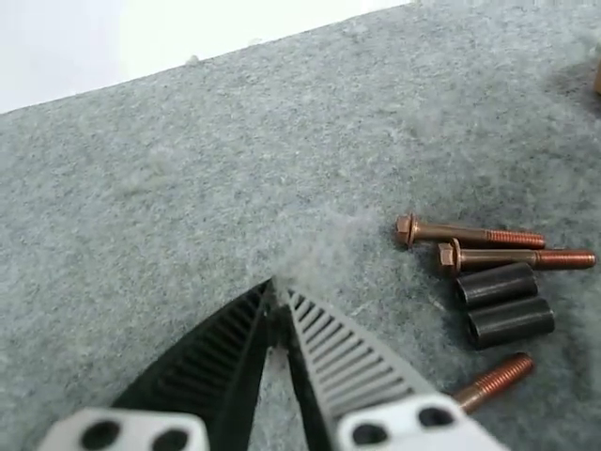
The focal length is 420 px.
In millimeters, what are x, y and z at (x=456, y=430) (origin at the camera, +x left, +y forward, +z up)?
(-27, 73, -35)

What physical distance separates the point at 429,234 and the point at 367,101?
139 millimetres

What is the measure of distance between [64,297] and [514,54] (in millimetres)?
355

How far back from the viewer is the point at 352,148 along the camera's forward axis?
0.286 m

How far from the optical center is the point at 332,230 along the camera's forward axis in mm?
243

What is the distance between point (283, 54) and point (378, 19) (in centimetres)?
9.8

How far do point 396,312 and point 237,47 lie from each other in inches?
12.37

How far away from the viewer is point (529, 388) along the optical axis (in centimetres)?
17.3

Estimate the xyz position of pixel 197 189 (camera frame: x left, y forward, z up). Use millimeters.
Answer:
(69, 286, 25)

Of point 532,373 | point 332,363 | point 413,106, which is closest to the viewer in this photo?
point 332,363

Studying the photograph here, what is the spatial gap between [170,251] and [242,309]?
0.146m

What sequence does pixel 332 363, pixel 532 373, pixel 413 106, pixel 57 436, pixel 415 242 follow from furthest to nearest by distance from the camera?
pixel 413 106
pixel 415 242
pixel 532 373
pixel 332 363
pixel 57 436

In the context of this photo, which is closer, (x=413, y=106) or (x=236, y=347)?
(x=236, y=347)

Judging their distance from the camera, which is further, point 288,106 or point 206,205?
point 288,106

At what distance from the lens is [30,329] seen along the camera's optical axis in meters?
0.234

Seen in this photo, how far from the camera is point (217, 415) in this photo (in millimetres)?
81

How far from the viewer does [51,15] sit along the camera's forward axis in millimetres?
363

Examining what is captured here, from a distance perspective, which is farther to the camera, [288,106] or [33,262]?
[288,106]

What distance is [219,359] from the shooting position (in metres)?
0.097

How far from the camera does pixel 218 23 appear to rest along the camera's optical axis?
0.393 meters

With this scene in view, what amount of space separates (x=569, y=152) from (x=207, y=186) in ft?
0.739

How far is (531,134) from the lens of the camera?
0.266 metres

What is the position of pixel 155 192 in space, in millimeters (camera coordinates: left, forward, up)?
(99, 291, 24)
